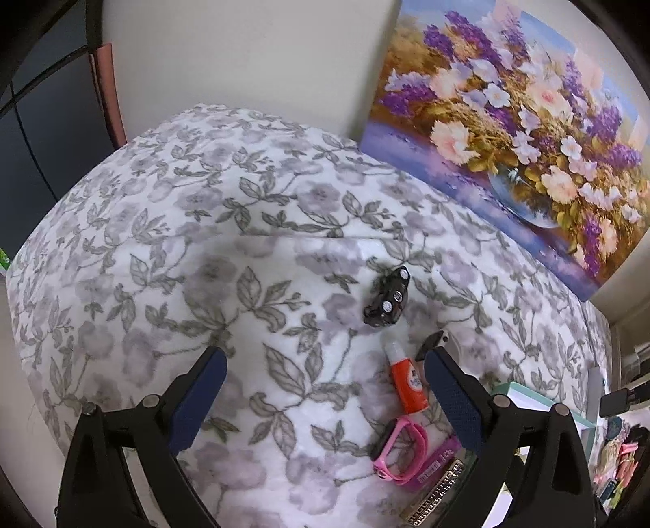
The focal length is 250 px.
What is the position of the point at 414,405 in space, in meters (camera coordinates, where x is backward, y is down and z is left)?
(-0.193, 0.114, -0.082)

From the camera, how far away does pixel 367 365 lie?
22.8 cm

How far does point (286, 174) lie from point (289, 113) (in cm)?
24.2

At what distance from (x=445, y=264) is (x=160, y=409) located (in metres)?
0.315

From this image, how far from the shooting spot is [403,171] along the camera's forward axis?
0.402 m

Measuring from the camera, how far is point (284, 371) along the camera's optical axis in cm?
21.6

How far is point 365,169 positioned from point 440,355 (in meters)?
0.363

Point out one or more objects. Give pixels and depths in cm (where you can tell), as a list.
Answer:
- pink band (400, 451)
- flower painting (528, 122)
- floral cloth (203, 264): 26.0 cm
- gold patterned bar (433, 502)
- black toy car (386, 303): 22.8 cm
- purple stick (437, 463): 17.1 cm

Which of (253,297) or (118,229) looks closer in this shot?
(253,297)

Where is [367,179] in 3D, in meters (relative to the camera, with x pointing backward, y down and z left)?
(-0.373, -0.159, -0.069)

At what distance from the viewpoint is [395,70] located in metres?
0.284

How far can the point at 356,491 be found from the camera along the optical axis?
0.163m

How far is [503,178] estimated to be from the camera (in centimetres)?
30.7

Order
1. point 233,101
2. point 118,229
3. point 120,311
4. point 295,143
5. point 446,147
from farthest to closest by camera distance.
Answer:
point 233,101 → point 295,143 → point 446,147 → point 118,229 → point 120,311

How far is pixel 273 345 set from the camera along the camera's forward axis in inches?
8.95

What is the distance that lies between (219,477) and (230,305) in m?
0.173

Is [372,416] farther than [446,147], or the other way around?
[446,147]

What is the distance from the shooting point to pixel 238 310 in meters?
0.240
